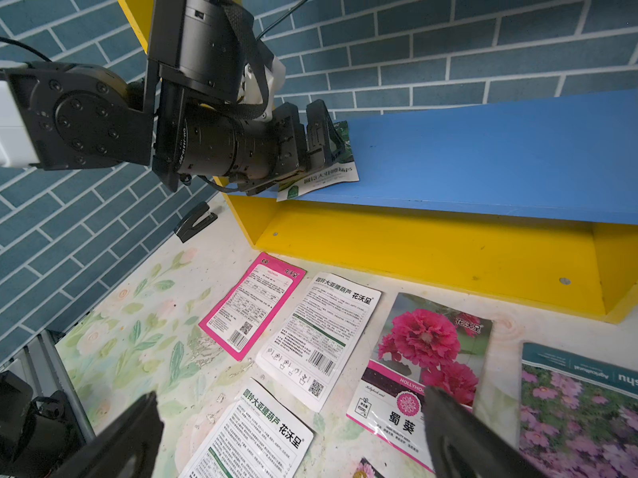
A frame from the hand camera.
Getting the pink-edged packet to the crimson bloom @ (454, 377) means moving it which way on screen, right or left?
right
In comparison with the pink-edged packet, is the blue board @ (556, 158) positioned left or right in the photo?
right
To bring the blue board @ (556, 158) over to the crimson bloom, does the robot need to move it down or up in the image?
down
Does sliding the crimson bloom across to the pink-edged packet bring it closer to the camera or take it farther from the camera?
farther
